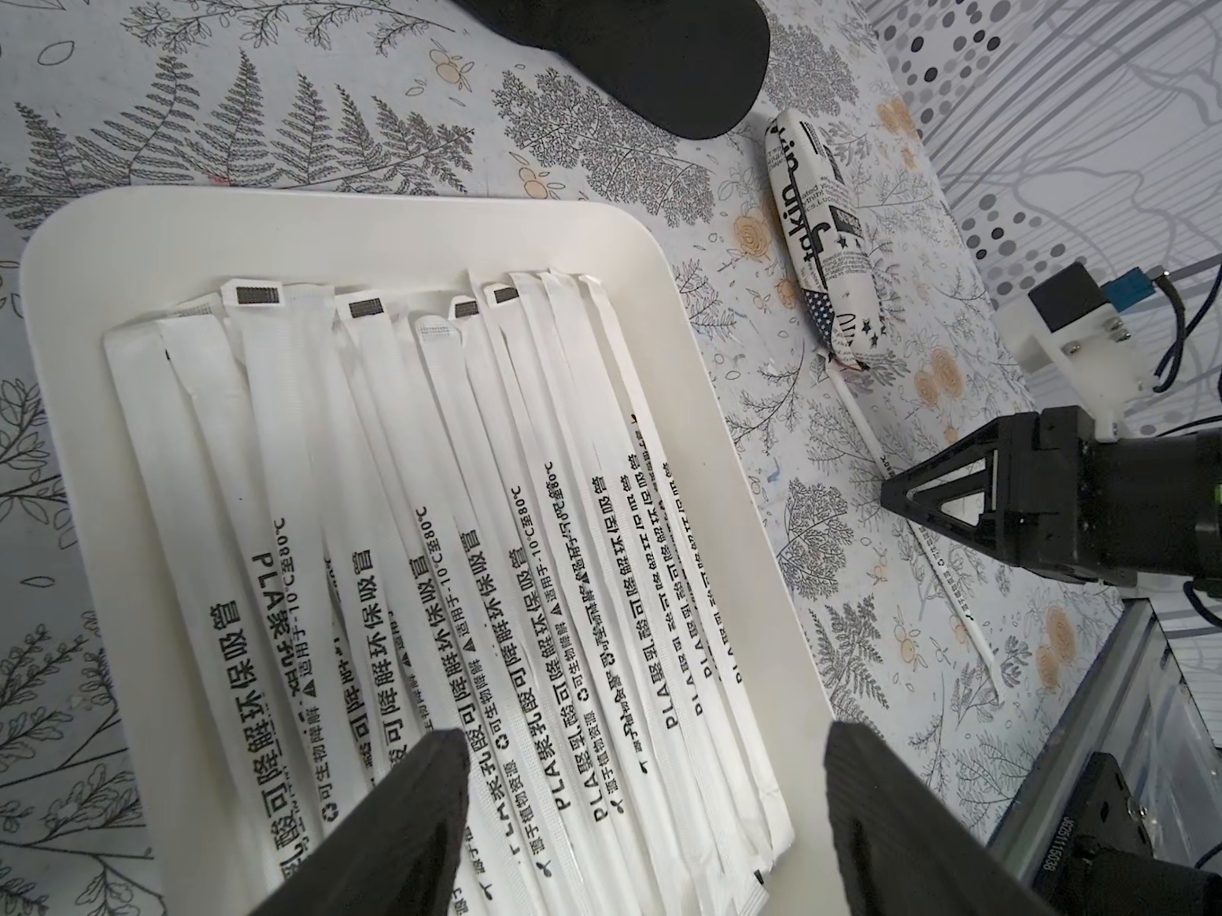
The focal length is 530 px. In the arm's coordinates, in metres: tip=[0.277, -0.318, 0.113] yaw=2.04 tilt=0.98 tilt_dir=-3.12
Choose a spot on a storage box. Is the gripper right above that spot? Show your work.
Storage box: pixel (138, 249)
Spot straight below the gripper: (486, 716)
Gap right in the picture ≈ -0.108 m
Gap up in the picture ≈ 0.108 m
Picture right, in the arm's axes = (cos(yaw), sin(yaw)) = (cos(2.04), sin(2.04)) = (-0.452, 0.892)
Picture up, in the arm's axes = (-sin(yaw), cos(yaw)) = (-0.892, -0.452)
Move = gap right × picture right + gap up × picture up = -0.108 × (-0.452, 0.892) + 0.108 × (-0.892, -0.452) = (-0.048, -0.145) m
Goal = tip + move = (0.277, -0.318) + (-0.048, -0.145) = (0.229, -0.463) m
Distance to move = √((-0.048)² + (-0.145)²) = 0.153 m
Lined up (within 0.02 m)? 0.153 ≥ 0.02, so no
